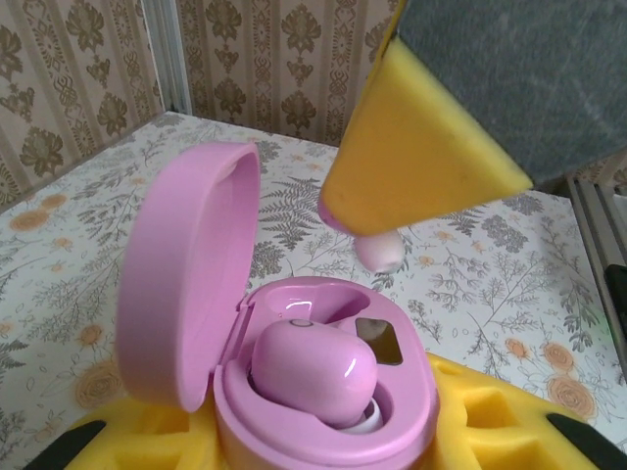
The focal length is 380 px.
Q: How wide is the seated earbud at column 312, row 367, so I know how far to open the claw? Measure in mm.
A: 14 millimetres
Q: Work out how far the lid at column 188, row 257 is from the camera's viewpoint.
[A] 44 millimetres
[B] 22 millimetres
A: A
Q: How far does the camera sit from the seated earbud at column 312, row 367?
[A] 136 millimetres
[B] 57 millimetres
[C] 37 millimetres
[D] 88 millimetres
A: B
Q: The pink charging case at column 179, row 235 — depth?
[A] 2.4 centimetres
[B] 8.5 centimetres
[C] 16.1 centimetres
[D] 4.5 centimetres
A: D
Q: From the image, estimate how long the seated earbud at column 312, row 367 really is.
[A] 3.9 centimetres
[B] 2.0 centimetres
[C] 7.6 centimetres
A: B
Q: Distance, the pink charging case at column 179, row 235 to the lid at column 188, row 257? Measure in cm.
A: 0.3 centimetres
